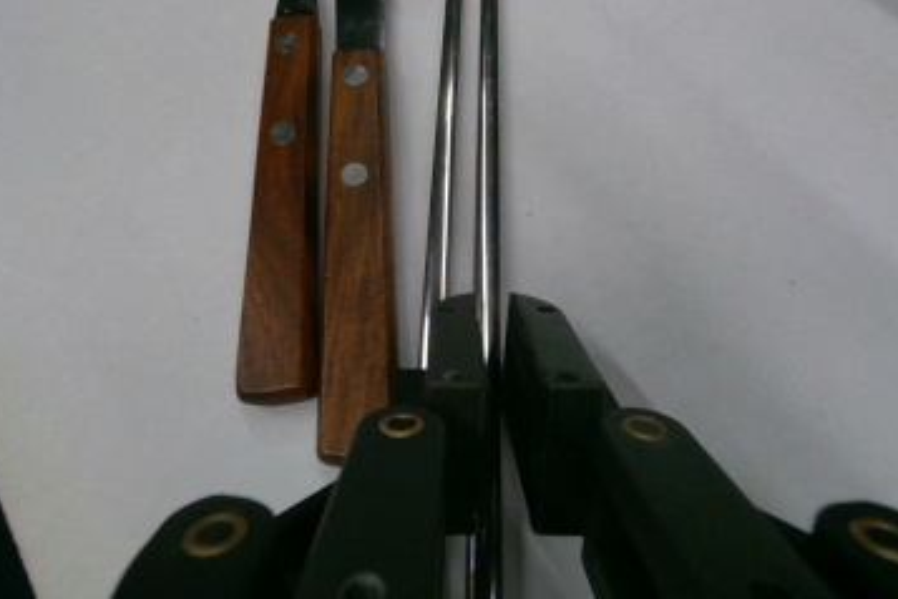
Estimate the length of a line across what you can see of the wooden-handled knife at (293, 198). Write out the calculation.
Actual size ≈ 1.4 cm
Endpoints: (254, 198), (317, 199)
Apparent size = sqrt((317 - 254)^2 + (199 - 198)^2) = 63 px
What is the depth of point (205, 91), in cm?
14.4
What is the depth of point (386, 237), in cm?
11.6
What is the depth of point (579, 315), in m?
0.12
